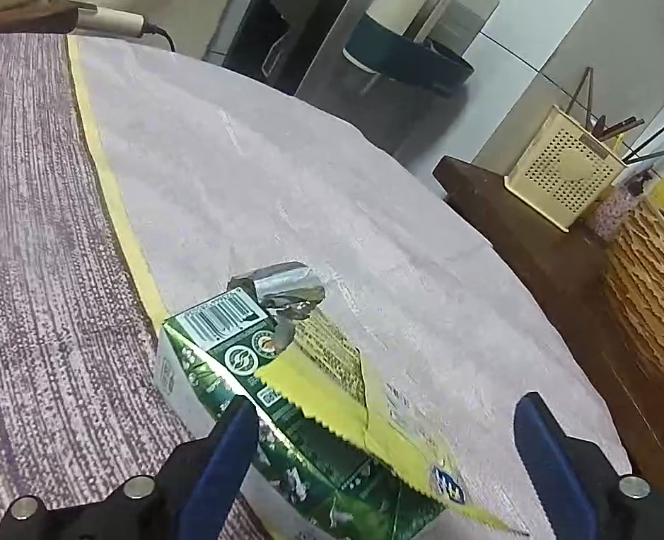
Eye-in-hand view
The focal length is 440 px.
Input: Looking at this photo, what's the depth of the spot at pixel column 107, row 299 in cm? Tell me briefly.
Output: Depth: 19.4 cm.
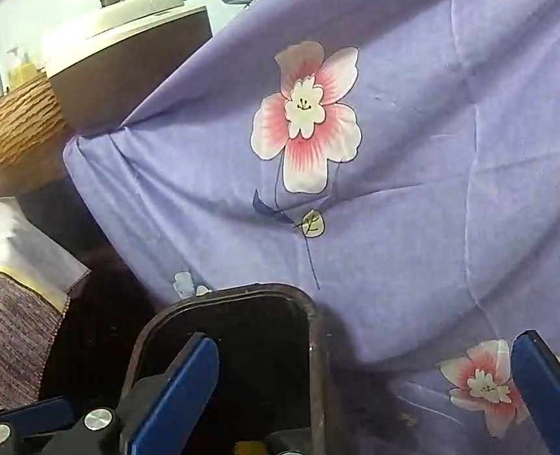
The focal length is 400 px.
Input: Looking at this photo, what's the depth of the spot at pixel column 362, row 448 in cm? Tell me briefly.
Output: Depth: 56.0 cm.
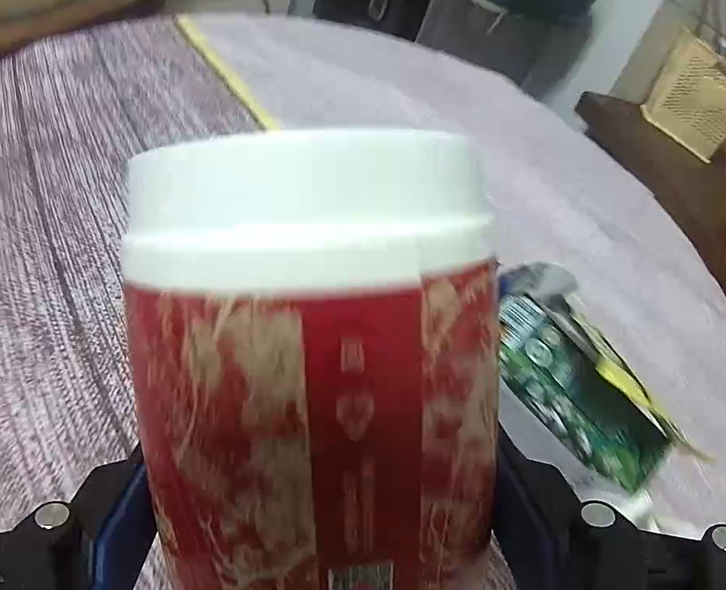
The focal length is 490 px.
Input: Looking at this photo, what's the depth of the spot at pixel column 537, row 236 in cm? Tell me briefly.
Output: Depth: 32.5 cm.
